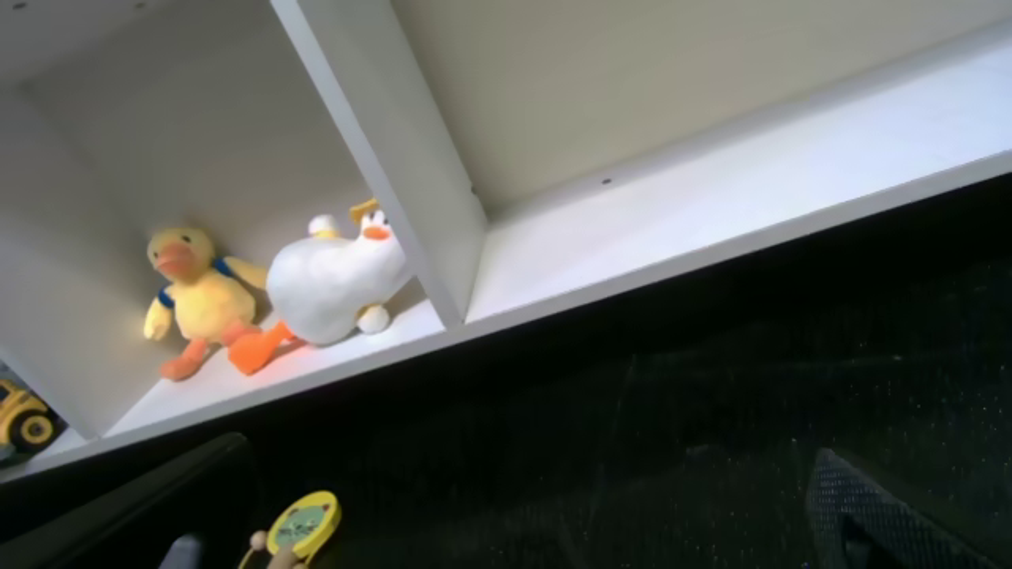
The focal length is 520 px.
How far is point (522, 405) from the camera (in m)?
0.375
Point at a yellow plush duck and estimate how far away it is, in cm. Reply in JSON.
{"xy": [206, 294], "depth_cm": 44.6}
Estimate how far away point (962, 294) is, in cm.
30.1
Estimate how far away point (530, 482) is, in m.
0.314
